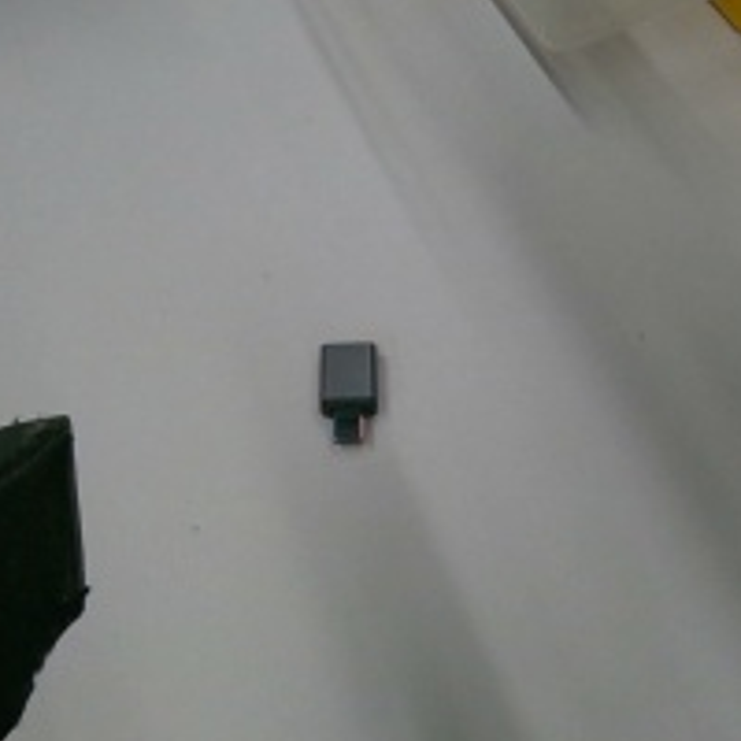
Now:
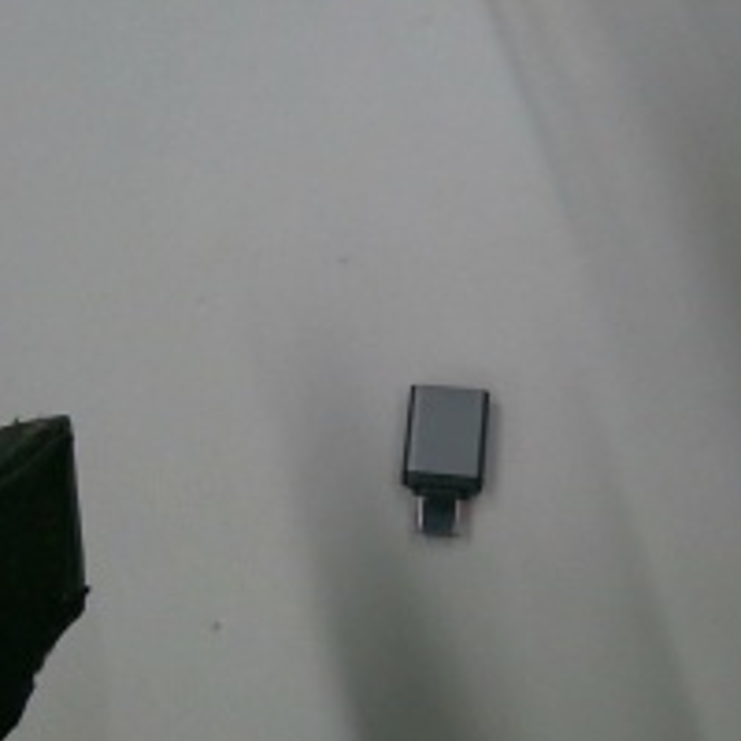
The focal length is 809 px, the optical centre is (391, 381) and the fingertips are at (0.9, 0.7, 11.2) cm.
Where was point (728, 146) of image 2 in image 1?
[523, 181]
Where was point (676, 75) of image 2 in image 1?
[482, 140]
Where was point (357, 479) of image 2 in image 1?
[287, 414]
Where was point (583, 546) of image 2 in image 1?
[453, 438]
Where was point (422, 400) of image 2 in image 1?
[329, 354]
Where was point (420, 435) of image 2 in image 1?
[330, 378]
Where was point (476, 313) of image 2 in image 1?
[360, 295]
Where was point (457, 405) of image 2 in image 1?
[353, 355]
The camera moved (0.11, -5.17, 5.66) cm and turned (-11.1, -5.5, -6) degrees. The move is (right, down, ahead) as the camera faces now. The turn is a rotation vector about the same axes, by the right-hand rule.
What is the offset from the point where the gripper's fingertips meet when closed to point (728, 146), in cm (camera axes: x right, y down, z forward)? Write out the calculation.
Same point in image 1: (523, 181)
Lens distortion: small
Corrected for the turn = (523, 181) rotated by (11.1, 5.5, 6) degrees = (648, 18)
Disparity in y = 18 − 146 = -128 px
Pixels from centre = 18 − 381 = -363 px
Depth = (focal length × move down − pixels from centre × move ahead) / disparity = (809 × (-5.17) − (-363) × 5.66) / (-128) = (-4182.53 − (-2054.58)) / (-128) = -2127.95 / (-128) = 16.6 cm
Right of the camera = (x − centre x) × depth / focal length = (728 − 391) × 16.6 / 809 = 6.9 cm
Down from the camera = (y − centre y) × depth / focal length = (146 − 381) × 16.6 / 809 = -4.8 cm
Offset = (right, down, depth) − fingertips = (6.9, -4.8, 16.6) − (0.9, 0.7, 11.2) = (6.0, -5.5, 5.4) cm
Between the fingers? no
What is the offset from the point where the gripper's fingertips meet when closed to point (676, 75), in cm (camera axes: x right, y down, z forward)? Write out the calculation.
Same point in image 1: (482, 140)
Lens distortion: small
Corrected for the turn = (482, 140) rotated by (11.1, 5.5, 6) degrees = (609, -33)
Disparity in y = -33 − 75 = -108 px
Pixels from centre = -33 − 381 = -414 px
Depth = (focal length × move down − pixels from centre × move ahead) / disparity = (809 × (-5.17) − (-414) × 5.66) / (-108) = (-4182.53 − (-2343.24)) / (-108) = -1839.29 / (-108) = 17.0 cm
Right of the camera = (x − centre x) × depth / focal length = (676 − 391) × 17.0 / 809 = 6.0 cm
Down from the camera = (y − centre y) × depth / focal length = (75 − 381) × 17.0 / 809 = -6.4 cm
Offset = (right, down, depth) − fingertips = (6.0, -6.4, 17.0) − (0.9, 0.7, 11.2) = (5.1, -7.1, 5.8) cm
Between the fingers? no
